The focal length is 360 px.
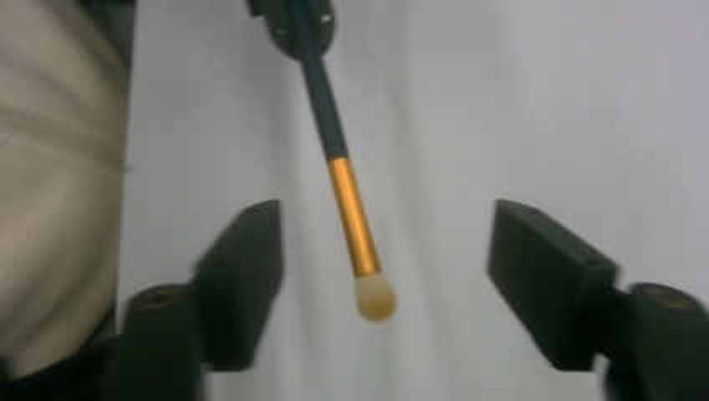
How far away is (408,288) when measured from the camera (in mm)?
174

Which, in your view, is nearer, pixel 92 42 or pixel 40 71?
pixel 40 71

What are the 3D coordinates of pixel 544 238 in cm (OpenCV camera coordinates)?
(4.1, 0.8, 7.7)

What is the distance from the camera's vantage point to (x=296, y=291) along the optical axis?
172mm

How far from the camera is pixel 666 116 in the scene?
0.625ft

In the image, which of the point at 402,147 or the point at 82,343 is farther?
the point at 82,343

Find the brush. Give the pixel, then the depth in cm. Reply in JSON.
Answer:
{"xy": [351, 211], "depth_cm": 10.7}

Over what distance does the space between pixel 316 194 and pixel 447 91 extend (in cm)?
8.6

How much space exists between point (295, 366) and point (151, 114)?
14.1 cm

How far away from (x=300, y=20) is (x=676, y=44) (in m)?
0.210

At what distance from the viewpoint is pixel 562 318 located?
0.071 meters

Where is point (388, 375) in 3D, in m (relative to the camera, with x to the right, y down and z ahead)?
(0.016, 0.081, 0.169)

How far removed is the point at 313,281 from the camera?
0.173 meters

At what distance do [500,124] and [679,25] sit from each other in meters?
0.118

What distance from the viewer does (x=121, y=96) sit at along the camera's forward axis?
193 millimetres

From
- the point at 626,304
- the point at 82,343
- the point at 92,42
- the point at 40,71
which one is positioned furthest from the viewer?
the point at 82,343

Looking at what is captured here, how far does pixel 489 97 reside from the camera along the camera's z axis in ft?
0.615

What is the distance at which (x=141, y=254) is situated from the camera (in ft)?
0.562
